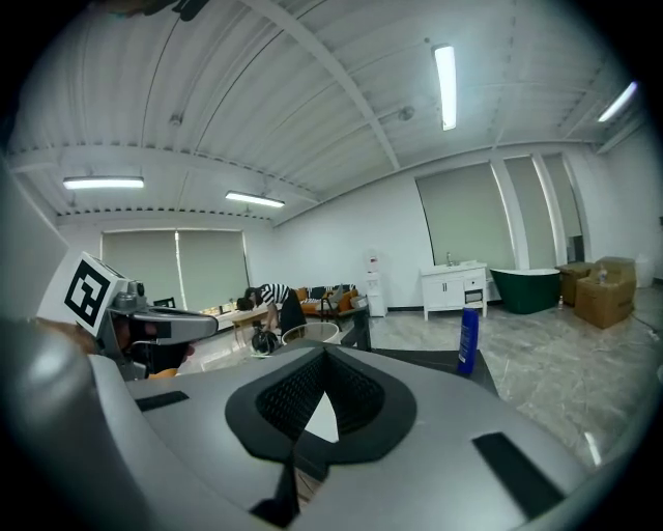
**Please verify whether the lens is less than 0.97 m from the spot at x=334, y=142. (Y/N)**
N.

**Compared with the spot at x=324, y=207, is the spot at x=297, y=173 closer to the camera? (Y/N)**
Y.

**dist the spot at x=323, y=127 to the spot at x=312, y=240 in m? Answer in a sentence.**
The distance from the spot at x=323, y=127 to the spot at x=312, y=240 is 2.52 m.

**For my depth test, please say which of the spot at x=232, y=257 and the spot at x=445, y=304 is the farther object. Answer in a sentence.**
Between the spot at x=232, y=257 and the spot at x=445, y=304, the one lying at greater depth is the spot at x=232, y=257.

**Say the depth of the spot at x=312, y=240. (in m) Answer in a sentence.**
The distance between the lens and the spot at x=312, y=240 is 3.81 m.

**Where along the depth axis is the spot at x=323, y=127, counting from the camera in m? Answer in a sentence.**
From the lens, the spot at x=323, y=127 is about 1.52 m away.

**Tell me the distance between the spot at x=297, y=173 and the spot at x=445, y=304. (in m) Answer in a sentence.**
From the spot at x=297, y=173 to the spot at x=445, y=304 it is 3.21 m.

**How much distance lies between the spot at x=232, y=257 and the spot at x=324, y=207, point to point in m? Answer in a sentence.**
Taking depth into account, the spot at x=232, y=257 and the spot at x=324, y=207 are 2.58 m apart.

